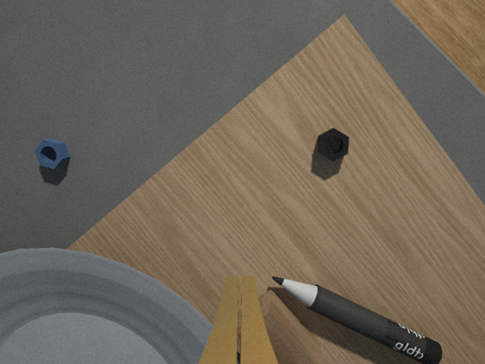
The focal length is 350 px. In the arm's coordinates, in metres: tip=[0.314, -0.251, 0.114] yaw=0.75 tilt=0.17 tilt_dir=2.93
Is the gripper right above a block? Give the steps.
Block: at (285, 332)
Where the gripper would land: (255, 220)
Error right in the picture ~ 0.020 m
Error up in the picture ~ -0.057 m
Picture right, in the arm's axes = (cos(yaw), sin(yaw)) = (cos(0.75), sin(0.75)) = (0.732, 0.682)
Picture up, in the arm's axes = (-sin(yaw), cos(yaw)) = (-0.682, 0.732)
Move = error right * picture right + error up * picture up = 0.020 * (0.732, 0.682) + (-0.057) * (-0.682, 0.732) = (0.054, -0.028) m
Goal = tip + move = (0.314, -0.251) + (0.054, -0.028) = (0.368, -0.279) m
Distance to move = sqrt(0.054**2 + (-0.028)**2) = 0.061 m
Lined up (within 0.02 m)? 0.061 >= 0.02, so no
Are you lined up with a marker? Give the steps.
Marker: at (364, 321)
Where the gripper would land: (255, 220)
Error right in the picture ~ 0.067 m
Error up in the picture ~ -0.054 m
Picture right, in the arm's axes = (cos(yaw), sin(yaw)) = (cos(0.75), sin(0.75)) = (0.732, 0.682)
Picture up, in the arm's axes = (-sin(yaw), cos(yaw)) = (-0.682, 0.732)
Move = error right * picture right + error up * picture up = 0.067 * (0.732, 0.682) + (-0.054) * (-0.682, 0.732) = (0.086, 0.006) m
Goal = tip + move = (0.314, -0.251) + (0.086, 0.006) = (0.400, -0.245) m
Distance to move = sqrt(0.086**2 + 0.006**2) = 0.086 m
Lined up (within 0.02 m)? 0.086 >= 0.02, so no
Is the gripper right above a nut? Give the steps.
Nut: at (342, 149)
Where the gripper would land: (255, 220)
Error right in the picture ~ 0.047 m
Error up in the picture ~ 0.046 m
Picture right, in the arm's axes = (cos(yaw), sin(yaw)) = (cos(0.75), sin(0.75)) = (0.732, 0.682)
Picture up, in the arm's axes = (-sin(yaw), cos(yaw)) = (-0.682, 0.732)
Move = error right * picture right + error up * picture up = 0.047 * (0.732, 0.682) + 0.046 * (-0.682, 0.732) = (0.003, 0.066) m
Goal = tip + move = (0.314, -0.251) + (0.003, 0.066) = (0.317, -0.185) m
Distance to move = sqrt(0.003**2 + 0.066**2) = 0.066 m
Lined up (within 0.02 m)? 0.066 >= 0.02, so no
